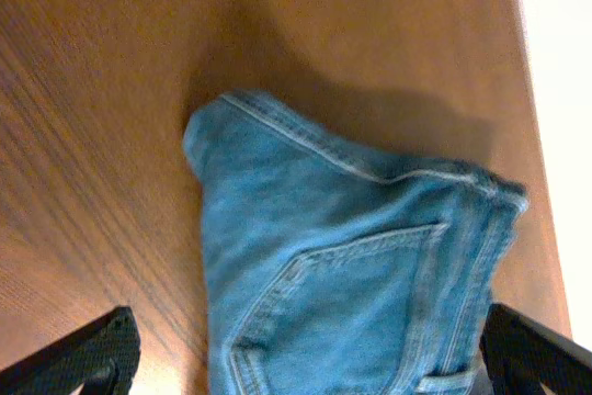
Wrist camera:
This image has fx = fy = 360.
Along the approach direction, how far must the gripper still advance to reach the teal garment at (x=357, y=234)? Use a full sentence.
The remaining forward travel before the fingers are even with the teal garment at (x=357, y=234) is 0.112 m.
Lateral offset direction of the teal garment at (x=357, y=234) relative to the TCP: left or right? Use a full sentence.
To reach the teal garment at (x=357, y=234), the hand has to go right.
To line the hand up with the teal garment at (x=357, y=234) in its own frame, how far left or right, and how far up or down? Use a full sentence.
Move the gripper 0.027 m to the right and 0.041 m down.
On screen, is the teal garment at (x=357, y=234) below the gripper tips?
No.
